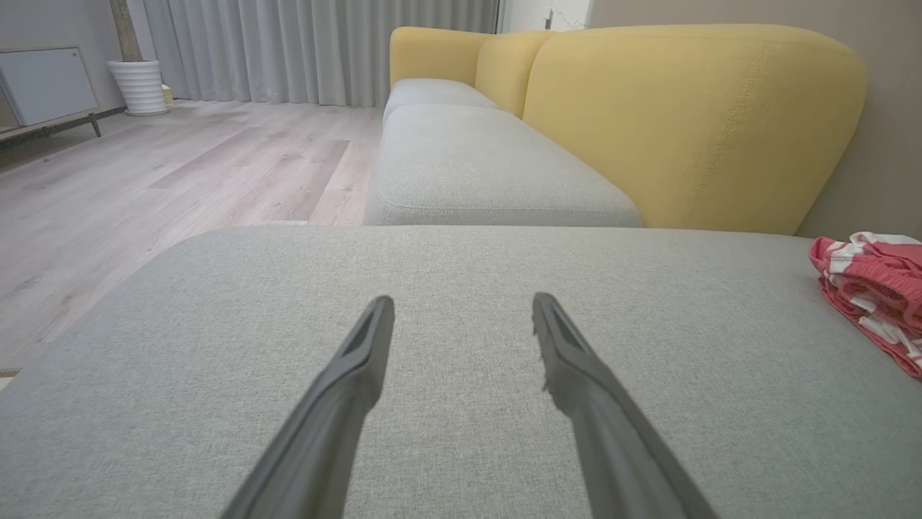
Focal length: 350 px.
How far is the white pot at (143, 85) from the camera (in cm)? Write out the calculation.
Physical span ~ 28.4 cm
Edges: (120, 90), (161, 82)
Span in pixels = sqrt((161 - 120)**2 + (90 - 82)**2) = 42 px
Distance = focal length * physical span / span in pixels = 350 * 28.4 / 42 = 236.7 cm
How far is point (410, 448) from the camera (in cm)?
21.3
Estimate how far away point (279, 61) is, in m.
3.158
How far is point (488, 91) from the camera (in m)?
2.158
